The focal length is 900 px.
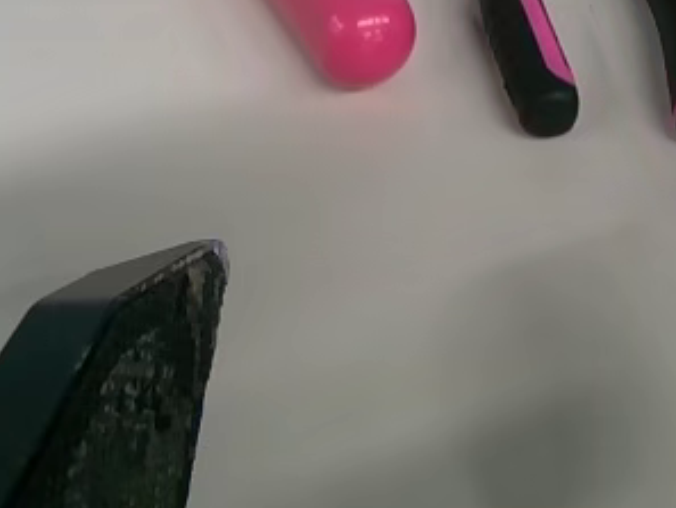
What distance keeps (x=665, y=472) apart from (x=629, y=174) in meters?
0.060

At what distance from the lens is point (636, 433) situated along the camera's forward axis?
13.1 centimetres

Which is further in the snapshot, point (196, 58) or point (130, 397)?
point (196, 58)

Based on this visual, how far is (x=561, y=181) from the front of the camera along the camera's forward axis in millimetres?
162

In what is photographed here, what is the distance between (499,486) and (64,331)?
0.075 m

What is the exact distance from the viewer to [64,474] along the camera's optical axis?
6.7 cm

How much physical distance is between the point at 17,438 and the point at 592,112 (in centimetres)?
13.7

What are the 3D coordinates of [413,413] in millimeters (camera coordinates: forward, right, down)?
(132, 11, 23)

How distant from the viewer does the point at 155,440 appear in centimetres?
8.3

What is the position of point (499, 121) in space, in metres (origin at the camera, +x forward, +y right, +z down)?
(0.170, 0.032, -0.025)

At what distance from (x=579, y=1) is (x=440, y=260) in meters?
0.081

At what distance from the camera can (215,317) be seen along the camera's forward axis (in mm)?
104

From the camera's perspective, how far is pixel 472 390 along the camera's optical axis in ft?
0.442

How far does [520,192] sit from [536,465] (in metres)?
0.052

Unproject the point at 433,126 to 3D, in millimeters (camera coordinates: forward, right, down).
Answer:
(168, 18, -24)

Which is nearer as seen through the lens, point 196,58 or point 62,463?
point 62,463

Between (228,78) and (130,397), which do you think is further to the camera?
(228,78)

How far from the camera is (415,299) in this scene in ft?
0.471

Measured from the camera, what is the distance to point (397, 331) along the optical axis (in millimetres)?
140

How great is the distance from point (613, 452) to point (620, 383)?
1.1 centimetres

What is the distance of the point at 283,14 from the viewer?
0.173 metres
